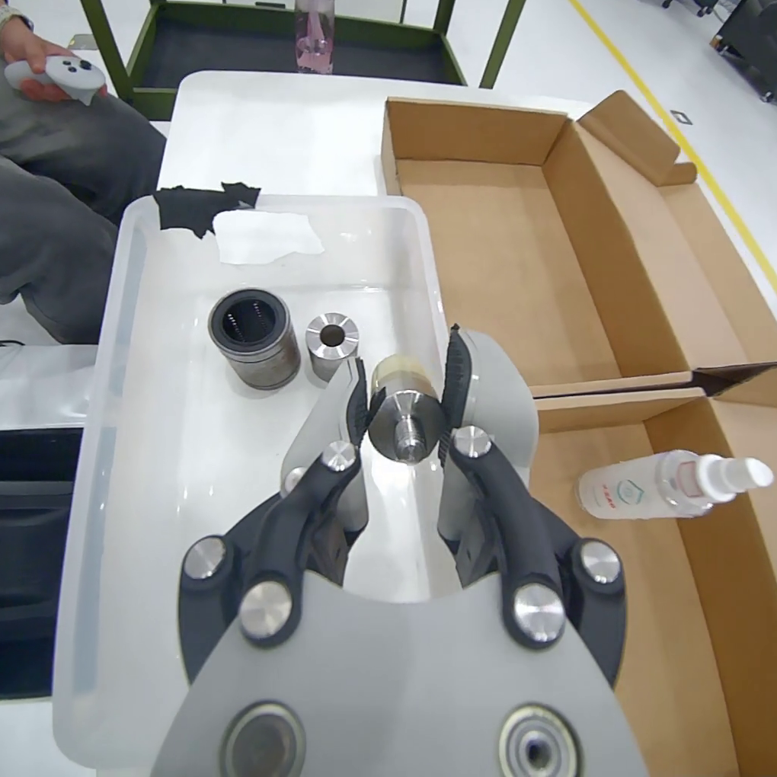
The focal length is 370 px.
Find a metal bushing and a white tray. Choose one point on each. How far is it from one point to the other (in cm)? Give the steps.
Metal bushing: pixel (250, 325), depth ≈ 27.5 cm
White tray: pixel (185, 449), depth ≈ 26.7 cm
Offset in the image plane ≈ 10.3 cm
Depth offset = 27.5 − 26.7 = 0.8 cm
Straight-line distance = √(offset in the image plane² + depth offset²) = √(10.3² + 0.8²) = 10.3 cm
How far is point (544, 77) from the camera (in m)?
1.76
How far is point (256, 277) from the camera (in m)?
0.31
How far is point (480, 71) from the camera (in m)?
1.71
